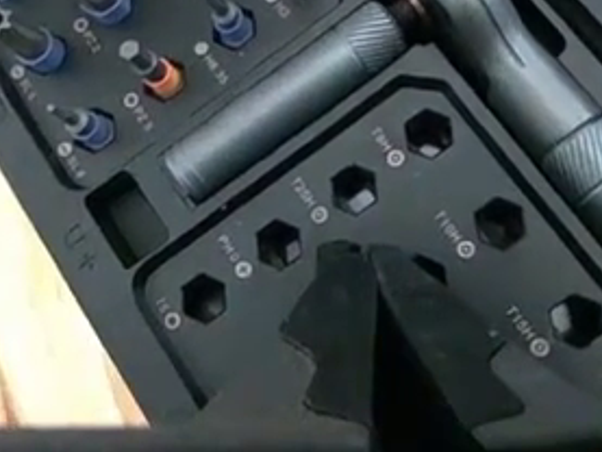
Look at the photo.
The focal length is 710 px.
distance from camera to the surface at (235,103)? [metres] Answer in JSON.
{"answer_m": 0.118}
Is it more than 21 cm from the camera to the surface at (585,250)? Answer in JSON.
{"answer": false}
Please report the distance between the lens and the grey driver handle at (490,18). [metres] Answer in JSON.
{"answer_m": 0.114}
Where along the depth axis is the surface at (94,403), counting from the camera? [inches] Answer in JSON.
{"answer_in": 5.0}
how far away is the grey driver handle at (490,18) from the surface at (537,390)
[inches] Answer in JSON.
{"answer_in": 2.7}
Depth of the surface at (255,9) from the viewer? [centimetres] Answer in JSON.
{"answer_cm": 12.4}
